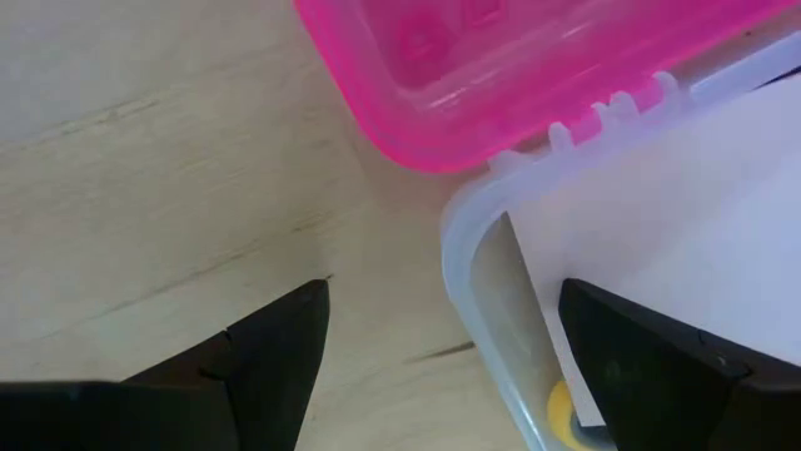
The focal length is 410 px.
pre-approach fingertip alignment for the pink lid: right 0 cm and up 6 cm
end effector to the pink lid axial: 1 cm
